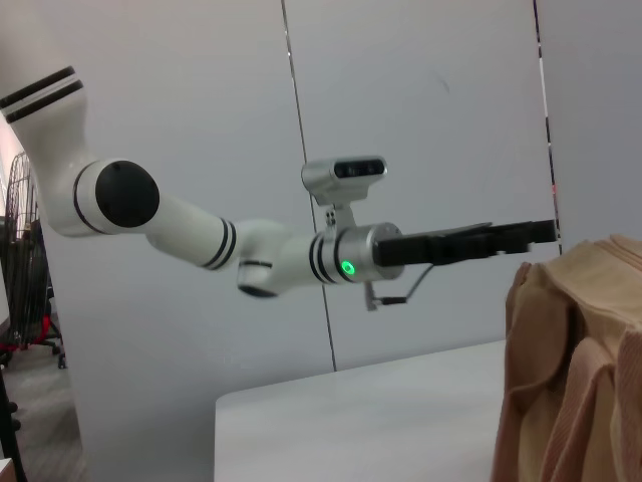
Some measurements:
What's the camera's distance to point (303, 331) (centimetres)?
About 96.1 centimetres.
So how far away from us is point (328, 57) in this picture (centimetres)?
Approximately 93.5 centimetres.
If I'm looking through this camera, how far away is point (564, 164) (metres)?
Estimated at 1.010 metres.
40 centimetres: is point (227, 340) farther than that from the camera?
yes
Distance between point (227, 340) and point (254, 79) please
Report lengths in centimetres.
I get 40.0 centimetres.
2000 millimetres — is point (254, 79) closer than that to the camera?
yes
